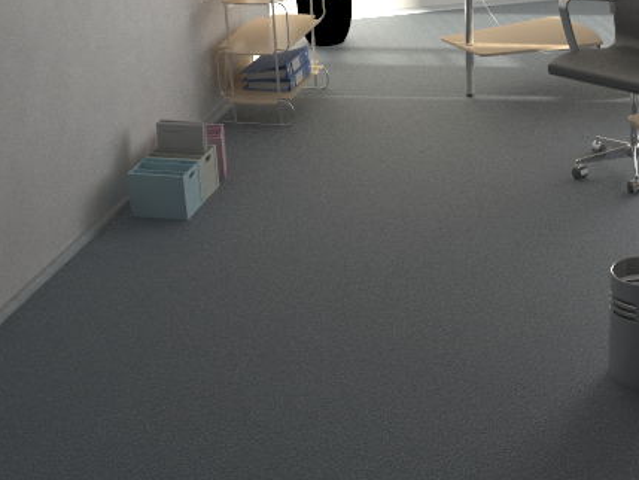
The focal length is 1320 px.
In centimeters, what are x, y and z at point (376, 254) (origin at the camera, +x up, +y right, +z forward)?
(-5, 22, 514)

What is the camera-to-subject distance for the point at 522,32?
268 inches

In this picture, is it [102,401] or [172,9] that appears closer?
[102,401]

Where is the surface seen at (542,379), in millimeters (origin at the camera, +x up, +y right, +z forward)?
(-447, 717, 4225)

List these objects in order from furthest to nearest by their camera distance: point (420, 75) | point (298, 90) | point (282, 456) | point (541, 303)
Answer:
1. point (420, 75)
2. point (298, 90)
3. point (541, 303)
4. point (282, 456)

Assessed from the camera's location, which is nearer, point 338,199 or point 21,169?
point 21,169

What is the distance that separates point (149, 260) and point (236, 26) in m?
2.04

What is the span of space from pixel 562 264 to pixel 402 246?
639 millimetres

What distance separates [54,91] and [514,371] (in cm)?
208

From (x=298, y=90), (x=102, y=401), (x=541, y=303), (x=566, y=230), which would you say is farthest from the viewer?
(x=298, y=90)

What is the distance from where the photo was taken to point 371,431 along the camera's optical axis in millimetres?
4026

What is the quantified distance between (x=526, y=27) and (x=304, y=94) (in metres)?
1.23

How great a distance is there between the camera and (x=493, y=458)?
385 cm

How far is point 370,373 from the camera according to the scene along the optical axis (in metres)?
4.33

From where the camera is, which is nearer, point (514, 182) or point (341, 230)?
point (341, 230)

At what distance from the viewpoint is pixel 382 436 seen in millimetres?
4000

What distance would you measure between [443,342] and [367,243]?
2.79ft

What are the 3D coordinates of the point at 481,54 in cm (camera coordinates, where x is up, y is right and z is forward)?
(92, 81, 651)

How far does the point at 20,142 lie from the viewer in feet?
16.1

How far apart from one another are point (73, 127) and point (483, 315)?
5.93ft

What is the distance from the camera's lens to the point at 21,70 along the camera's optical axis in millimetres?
4866

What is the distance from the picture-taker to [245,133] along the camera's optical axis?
6.46 m

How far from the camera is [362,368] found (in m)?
4.36
